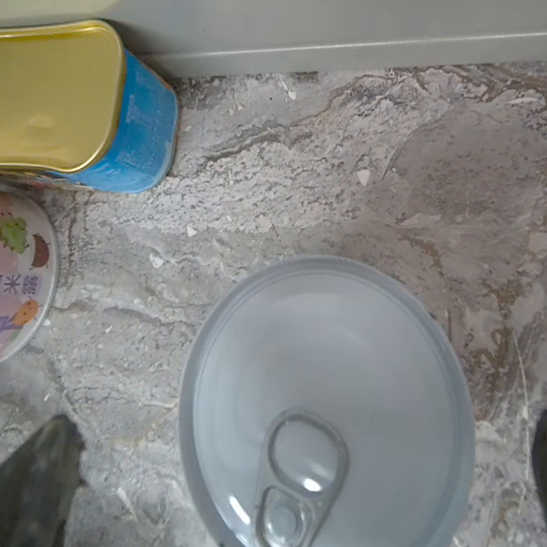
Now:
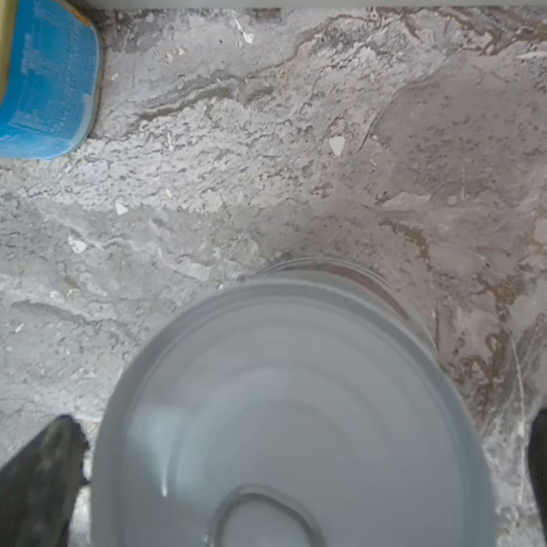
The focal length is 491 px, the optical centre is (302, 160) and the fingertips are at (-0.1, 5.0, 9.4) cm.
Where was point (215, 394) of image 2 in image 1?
[264, 350]
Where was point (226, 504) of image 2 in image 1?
[276, 423]
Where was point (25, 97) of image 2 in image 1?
[128, 141]
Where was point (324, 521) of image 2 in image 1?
[349, 437]
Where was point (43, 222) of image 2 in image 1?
[130, 243]
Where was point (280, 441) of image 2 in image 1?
[315, 377]
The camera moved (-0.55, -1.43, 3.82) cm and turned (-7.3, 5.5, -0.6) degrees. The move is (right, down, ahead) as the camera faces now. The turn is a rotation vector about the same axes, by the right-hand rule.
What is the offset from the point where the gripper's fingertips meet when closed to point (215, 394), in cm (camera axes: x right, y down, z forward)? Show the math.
Same point in image 1: (264, 350)
Lens distortion: small
With the camera's turn undone = (264, 350) rotated by (7.3, -5.5, 0.6) degrees = (217, 282)
Disparity in y = 282 - 394 = -112 px
Pixels from centre = 282 - 160 = 122 px
Depth = (focal length × move down - pixels from centre × move ahead) / disparity = (491 × (-1.43) - 122 × 3.82) / (-112) = (-702.13 - 466.04) / (-112) = -1168.17 / (-112) = 10.4 cm
Right of the camera ≈ -1.8 cm
Down from the camera ≈ 4.6 cm
Offset = (right, down, depth) - fingertips = (-1.8, 4.6, 10.4) - (-0.1, 5.0, 9.4) = (-1.7, -0.4, 1.0) cm
If I closed now, would that point be between the fingertips? maybe
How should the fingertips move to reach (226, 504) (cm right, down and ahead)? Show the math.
Same point in image 1: (276, 423)
Lens distortion: small
With the camera's turn undone = (276, 423) rotated by (7.3, -5.5, 0.6) degrees = (229, 349)
Disparity in y = 349 - 504 = -155 px
Pixels from centre = 349 - 160 = 189 px
Depth = (focal length × move down - pixels from centre × move ahead) / disparity = (491 × (-1.43) - 189 × 3.82) / (-155) = (-702.13 - 721.98) / (-155) = -1424.11 / (-155) = 9.2 cm
Right of the camera ≈ -1.4 cm
Down from the camera ≈ 6.0 cm
Offset = (right, down, depth) - fingertips = (-1.4, 6.0, 9.2) - (-0.1, 5.0, 9.4) = (-1.3, 1.0, -0.2) cm
If I closed now, would that point be between the fingertips? yes
